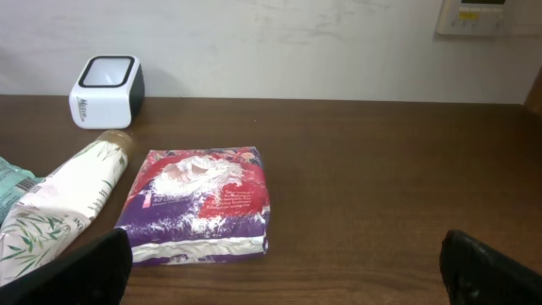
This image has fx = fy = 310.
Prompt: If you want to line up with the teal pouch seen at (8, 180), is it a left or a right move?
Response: From what I can see, left.

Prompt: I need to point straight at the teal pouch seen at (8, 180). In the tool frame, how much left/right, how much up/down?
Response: Move the gripper 285 mm left and 104 mm down.

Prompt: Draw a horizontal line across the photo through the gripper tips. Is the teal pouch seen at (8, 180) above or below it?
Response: In the photo, the teal pouch seen at (8, 180) is above the gripper tips.

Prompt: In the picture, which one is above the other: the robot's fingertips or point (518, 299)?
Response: In the picture, the robot's fingertips are above point (518, 299).

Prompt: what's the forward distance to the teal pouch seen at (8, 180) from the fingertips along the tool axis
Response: Roughly 192 mm.

